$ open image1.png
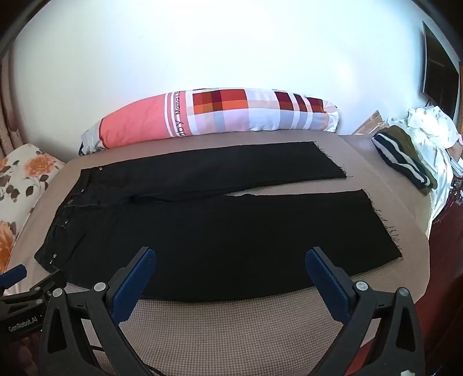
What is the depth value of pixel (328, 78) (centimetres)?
52.2 centimeters.
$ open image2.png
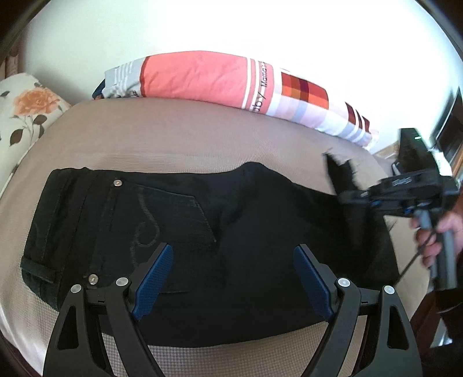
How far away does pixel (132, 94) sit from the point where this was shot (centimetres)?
39.2 centimeters.
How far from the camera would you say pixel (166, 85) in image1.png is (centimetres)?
51.8 centimeters.
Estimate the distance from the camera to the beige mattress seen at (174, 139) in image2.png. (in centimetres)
31.5 centimeters.
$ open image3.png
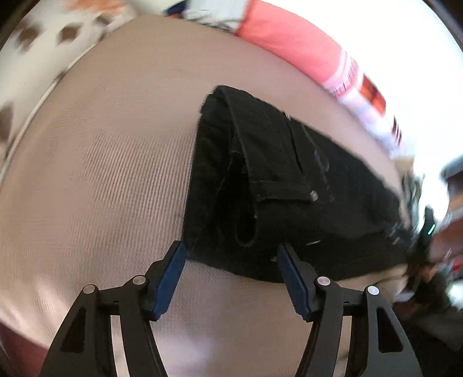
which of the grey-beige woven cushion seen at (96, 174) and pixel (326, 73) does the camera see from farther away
Pixel (326, 73).
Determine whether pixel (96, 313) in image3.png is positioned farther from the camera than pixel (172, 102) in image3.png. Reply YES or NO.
NO.
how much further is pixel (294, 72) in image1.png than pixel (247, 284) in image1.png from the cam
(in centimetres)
30.0 centimeters.
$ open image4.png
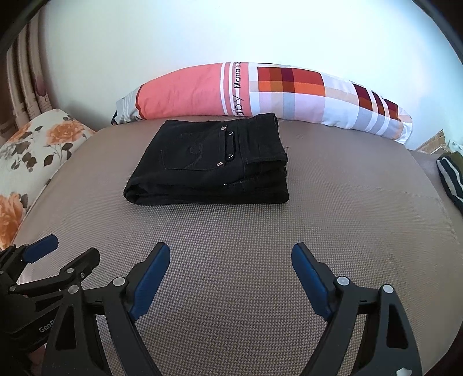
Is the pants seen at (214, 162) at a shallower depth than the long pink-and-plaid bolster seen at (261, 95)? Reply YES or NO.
YES.
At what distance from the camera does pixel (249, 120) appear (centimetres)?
31.4 centimeters.
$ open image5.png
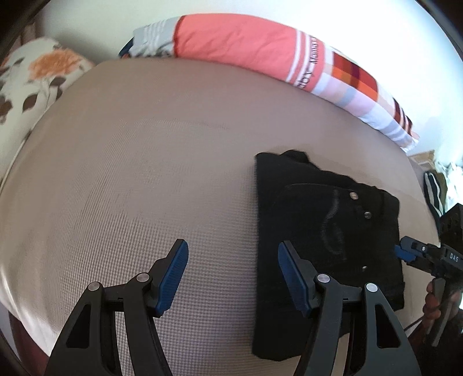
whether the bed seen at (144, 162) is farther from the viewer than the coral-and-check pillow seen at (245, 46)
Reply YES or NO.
NO.
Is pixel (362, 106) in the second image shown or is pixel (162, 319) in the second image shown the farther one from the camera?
Pixel (362, 106) in the second image shown.
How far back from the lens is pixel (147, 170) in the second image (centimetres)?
25.8 centimeters.
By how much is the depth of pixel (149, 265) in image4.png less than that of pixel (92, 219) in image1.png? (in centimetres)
21.1 centimeters.
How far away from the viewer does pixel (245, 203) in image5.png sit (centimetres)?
19.9 centimeters.
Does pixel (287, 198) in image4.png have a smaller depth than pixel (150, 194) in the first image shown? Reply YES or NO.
YES.
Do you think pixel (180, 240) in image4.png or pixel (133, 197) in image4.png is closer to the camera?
Pixel (180, 240) in image4.png.
